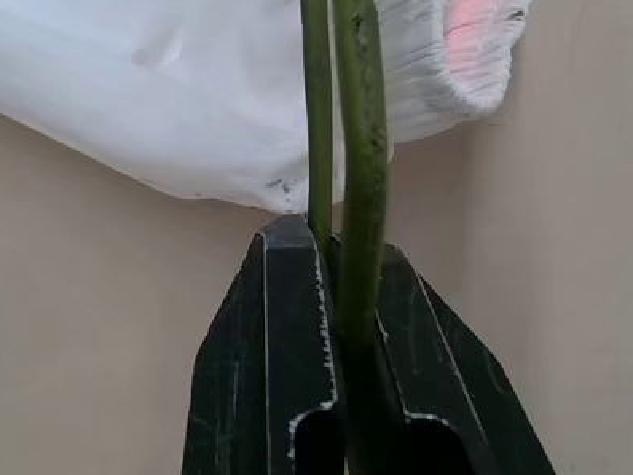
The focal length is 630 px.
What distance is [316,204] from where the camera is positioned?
0.087 metres

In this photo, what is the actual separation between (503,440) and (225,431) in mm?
26

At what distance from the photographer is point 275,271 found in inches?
2.86

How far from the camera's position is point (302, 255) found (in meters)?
0.075

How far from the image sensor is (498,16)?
13.0cm

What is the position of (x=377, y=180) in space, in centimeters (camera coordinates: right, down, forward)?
(0.6, -0.6, 6.6)

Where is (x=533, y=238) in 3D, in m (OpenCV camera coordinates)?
(0.061, 0.000, 0.184)

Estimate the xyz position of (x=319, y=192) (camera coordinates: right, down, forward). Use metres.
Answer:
(0.000, -0.006, 0.087)

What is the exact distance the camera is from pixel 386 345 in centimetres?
6.6

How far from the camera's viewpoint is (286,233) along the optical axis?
8.1 cm

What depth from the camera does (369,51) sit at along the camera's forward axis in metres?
0.063

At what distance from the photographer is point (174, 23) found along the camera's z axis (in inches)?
7.18

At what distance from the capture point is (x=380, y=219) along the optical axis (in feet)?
0.221
